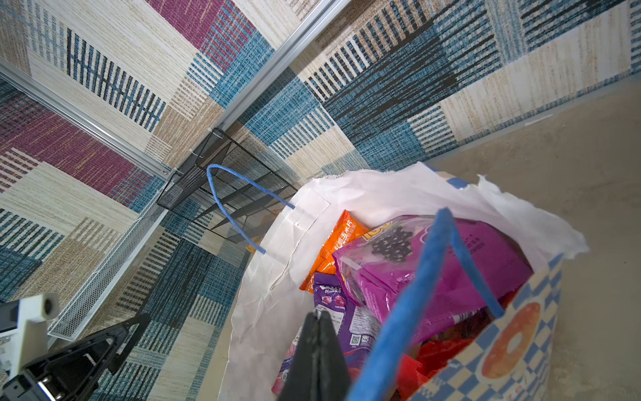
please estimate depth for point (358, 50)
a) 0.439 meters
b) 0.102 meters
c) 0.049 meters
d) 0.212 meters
a)

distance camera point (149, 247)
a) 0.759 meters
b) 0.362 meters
a)

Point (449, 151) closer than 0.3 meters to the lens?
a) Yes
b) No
b)

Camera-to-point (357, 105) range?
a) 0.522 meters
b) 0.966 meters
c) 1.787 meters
a)

